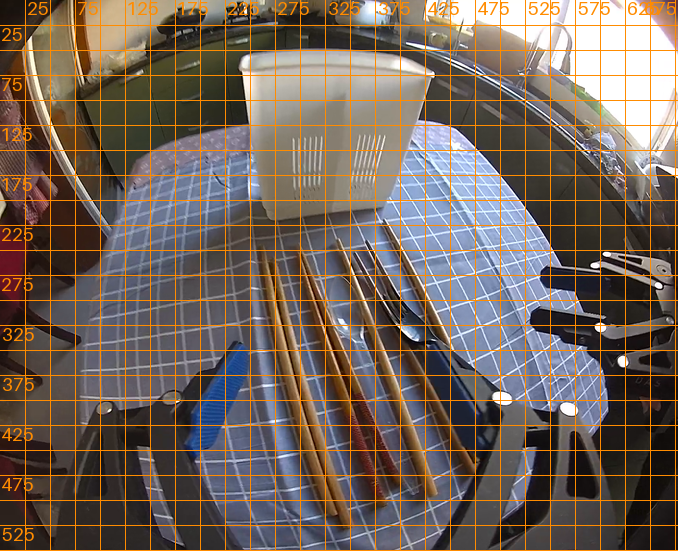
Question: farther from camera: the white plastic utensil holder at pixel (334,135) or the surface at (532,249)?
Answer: The surface at (532,249).

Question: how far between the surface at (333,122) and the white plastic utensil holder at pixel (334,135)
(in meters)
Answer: 0.013 m.

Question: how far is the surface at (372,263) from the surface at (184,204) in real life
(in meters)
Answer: 0.228 m.

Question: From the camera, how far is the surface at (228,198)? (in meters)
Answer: 0.271 m.

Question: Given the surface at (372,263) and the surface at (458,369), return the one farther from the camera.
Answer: The surface at (372,263).

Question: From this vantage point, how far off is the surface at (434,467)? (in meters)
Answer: 0.153 m.

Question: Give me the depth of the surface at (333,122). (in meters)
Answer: 0.170 m.

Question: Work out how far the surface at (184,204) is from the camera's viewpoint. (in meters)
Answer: 0.262 m.

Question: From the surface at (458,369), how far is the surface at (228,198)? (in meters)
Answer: 0.281 m.

